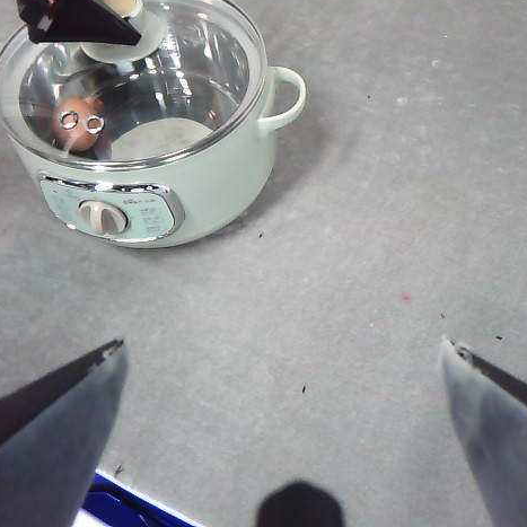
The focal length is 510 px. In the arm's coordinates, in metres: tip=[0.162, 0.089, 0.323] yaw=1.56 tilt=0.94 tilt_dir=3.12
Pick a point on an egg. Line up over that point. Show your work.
Egg: at (77, 111)
Where the gripper would land: (280, 505)
Gap right in the image ≈ -0.205 m
Gap up in the image ≈ 0.334 m
Image right, in the arm's axes = (cos(yaw), sin(yaw)) = (cos(1.56), sin(1.56)) = (0.011, 1.000)
Image up, in the arm's axes = (-sin(yaw), cos(yaw)) = (-1.000, 0.011)
Move = gap right × image right + gap up × image up = -0.205 × (0.011, 1.000) + 0.334 × (-1.000, 0.011) = (-0.336, -0.201) m
Goal = tip + move = (0.162, 0.089) + (-0.336, -0.201) = (-0.174, -0.112) m
Distance to move = √((-0.336)² + (-0.201)²) = 0.392 m
Lined up already (within 0.02 m)? 0.392 ≥ 0.02, so no
